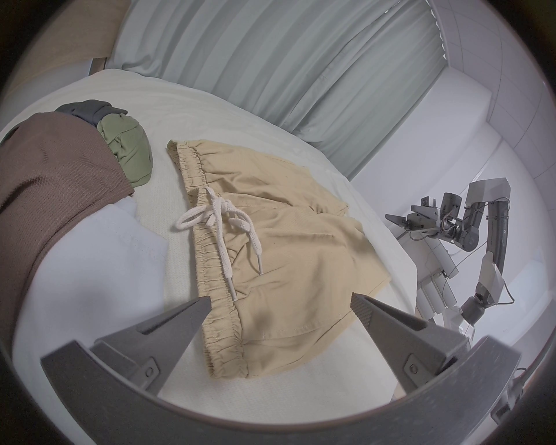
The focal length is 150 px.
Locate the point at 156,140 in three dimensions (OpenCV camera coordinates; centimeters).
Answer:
(-21.4, -14.6, 19.9)

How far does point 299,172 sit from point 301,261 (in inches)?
13.13

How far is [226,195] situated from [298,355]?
0.190 m

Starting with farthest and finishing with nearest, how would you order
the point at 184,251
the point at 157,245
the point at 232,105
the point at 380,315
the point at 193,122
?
the point at 232,105, the point at 193,122, the point at 184,251, the point at 157,245, the point at 380,315

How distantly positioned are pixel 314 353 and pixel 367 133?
82.79 inches

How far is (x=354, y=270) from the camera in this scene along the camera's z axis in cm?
27.9

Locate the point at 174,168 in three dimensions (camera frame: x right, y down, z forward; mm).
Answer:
(-154, -81, 189)

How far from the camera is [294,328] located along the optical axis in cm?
13.4

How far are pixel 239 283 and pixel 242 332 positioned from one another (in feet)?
0.139

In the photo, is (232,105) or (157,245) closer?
(157,245)

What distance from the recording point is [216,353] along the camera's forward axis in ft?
0.259

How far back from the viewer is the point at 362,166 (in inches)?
76.13

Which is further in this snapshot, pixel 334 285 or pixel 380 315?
pixel 334 285

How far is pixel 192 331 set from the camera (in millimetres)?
65

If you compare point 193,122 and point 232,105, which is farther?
point 232,105

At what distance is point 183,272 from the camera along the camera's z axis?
0.393 feet

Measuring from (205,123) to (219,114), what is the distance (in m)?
0.213

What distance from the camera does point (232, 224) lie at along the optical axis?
158 millimetres

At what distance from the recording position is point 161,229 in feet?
0.426

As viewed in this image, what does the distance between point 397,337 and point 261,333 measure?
10.5 centimetres

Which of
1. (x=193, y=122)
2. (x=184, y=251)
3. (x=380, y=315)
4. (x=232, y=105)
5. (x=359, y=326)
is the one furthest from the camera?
(x=232, y=105)

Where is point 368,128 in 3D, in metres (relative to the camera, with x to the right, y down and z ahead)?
(1.074, -1.117, 1.428)

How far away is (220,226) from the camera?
0.140 metres
